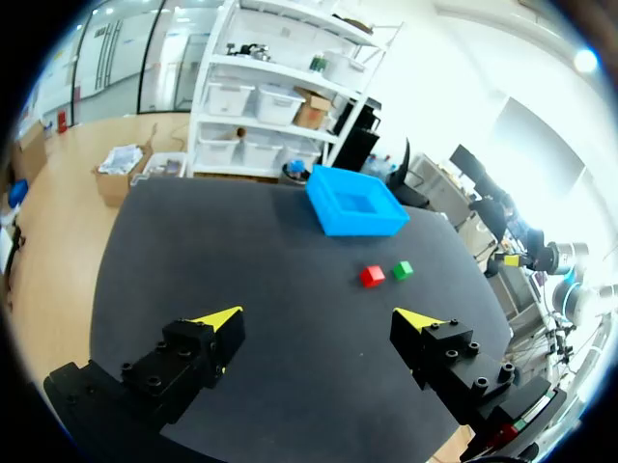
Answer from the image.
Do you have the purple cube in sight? Nope.
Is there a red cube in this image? Yep.
